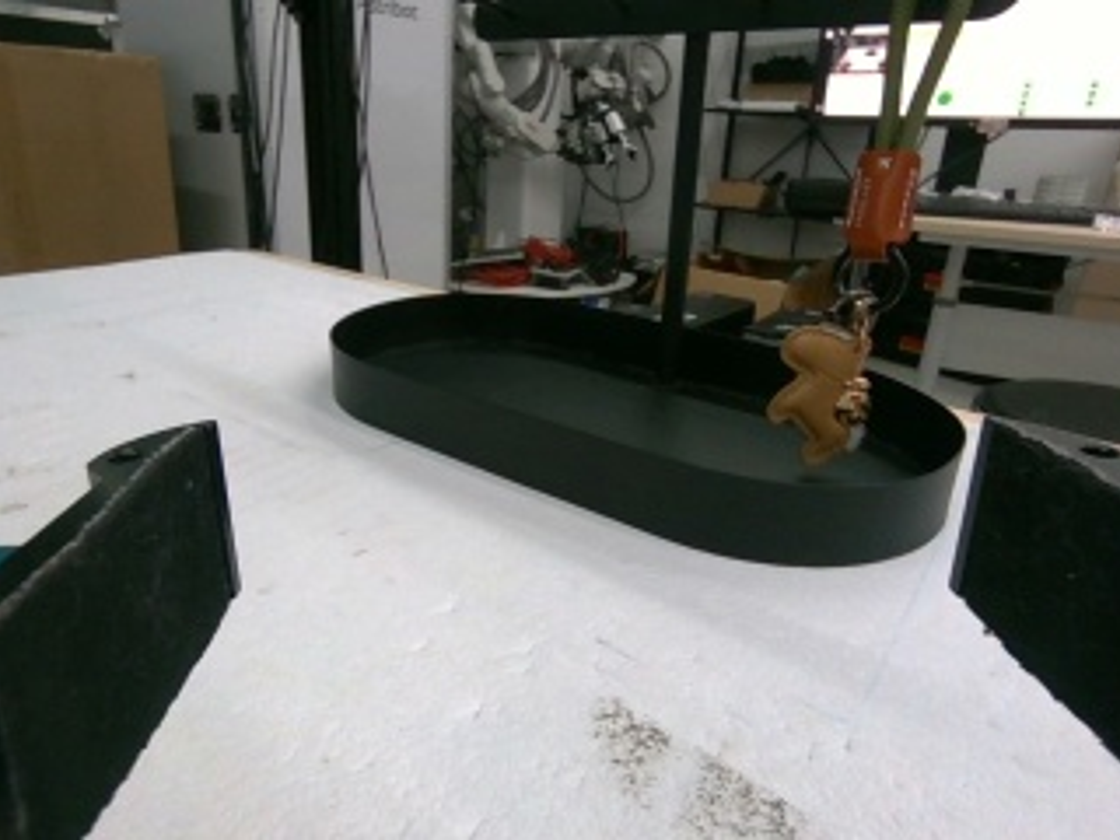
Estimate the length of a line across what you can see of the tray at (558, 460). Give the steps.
True size ~ 25.2 cm
Opposite edges: (332, 355), (946, 497)
Size in the image = sqrt((946 - 332)**2 + (497 - 355)**2) = 630 px
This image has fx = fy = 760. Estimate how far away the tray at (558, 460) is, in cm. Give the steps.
Depth = focal length * true size / size in the image = 760 * 25.2 / 630 = 30.4 cm
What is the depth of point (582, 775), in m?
0.16
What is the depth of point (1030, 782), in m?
0.16
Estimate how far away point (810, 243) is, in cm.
313.6
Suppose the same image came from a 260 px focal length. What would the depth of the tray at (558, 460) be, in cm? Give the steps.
Depth = focal length * true size / size in the image = 260 * 25.2 / 630 = 10.4 cm
